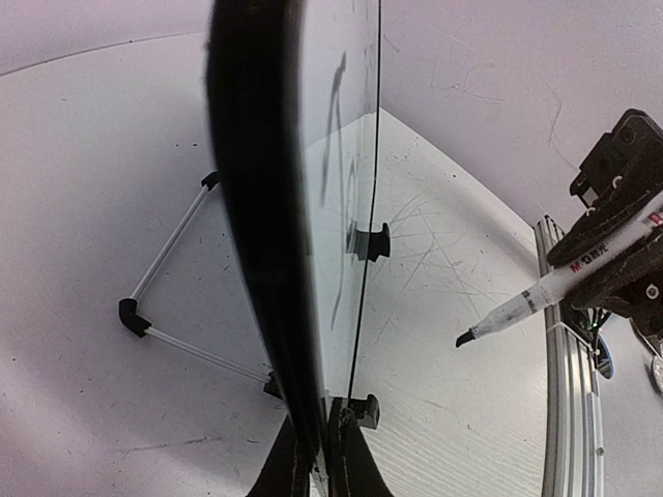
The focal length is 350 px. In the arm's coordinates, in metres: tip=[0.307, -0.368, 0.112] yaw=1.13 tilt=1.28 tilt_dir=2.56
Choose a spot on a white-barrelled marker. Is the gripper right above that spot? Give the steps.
White-barrelled marker: pixel (539, 300)
Spot straight below the gripper: (238, 467)
Error right in the picture ≈ 0.055 m
Error up in the picture ≈ 0.026 m
Picture right, in the arm's axes = (cos(yaw), sin(yaw)) = (cos(1.13), sin(1.13)) = (0.427, 0.904)
Picture up, in the arm's axes = (-sin(yaw), cos(yaw)) = (-0.904, 0.427)
Move = error right · picture right + error up · picture up = 0.055 · (0.427, 0.904) + 0.026 · (-0.904, 0.427) = (0.000, 0.061) m
Goal = tip + move = (0.307, -0.368) + (0.000, 0.061) = (0.307, -0.307) m
Length of the move = √(0.000² + 0.061²) = 0.061 m
Lined up (within 0.02 m)? 0.061 ≥ 0.02, so no
